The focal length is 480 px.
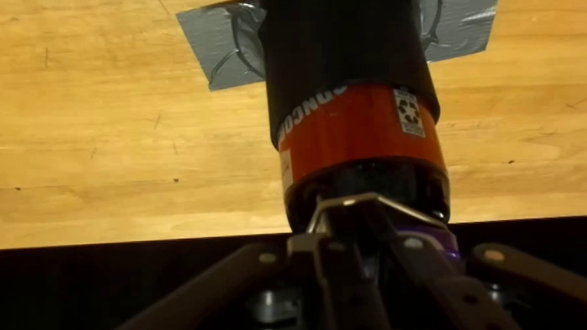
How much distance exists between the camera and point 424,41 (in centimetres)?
28.9

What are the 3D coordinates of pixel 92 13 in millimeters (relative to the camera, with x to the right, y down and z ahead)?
(-105, -79, 245)

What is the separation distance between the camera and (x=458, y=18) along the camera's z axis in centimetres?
27.8

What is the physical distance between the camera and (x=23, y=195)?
419 millimetres

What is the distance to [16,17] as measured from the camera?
241mm

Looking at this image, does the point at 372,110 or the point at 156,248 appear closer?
the point at 372,110

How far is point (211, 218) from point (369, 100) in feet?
1.105

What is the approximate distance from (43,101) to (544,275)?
0.979ft

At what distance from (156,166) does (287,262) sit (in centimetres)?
29.6

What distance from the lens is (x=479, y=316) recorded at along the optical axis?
95 mm

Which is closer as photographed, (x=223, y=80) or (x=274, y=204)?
(x=223, y=80)

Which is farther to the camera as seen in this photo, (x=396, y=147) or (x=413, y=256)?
(x=396, y=147)

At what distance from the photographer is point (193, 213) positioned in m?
0.486

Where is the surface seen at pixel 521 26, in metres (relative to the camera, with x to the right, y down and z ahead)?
(0.132, -0.081, 0.291)

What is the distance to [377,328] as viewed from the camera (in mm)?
90

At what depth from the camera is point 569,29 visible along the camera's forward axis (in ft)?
0.977

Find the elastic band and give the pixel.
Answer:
[409,211]

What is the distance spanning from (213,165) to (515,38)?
23.8 centimetres
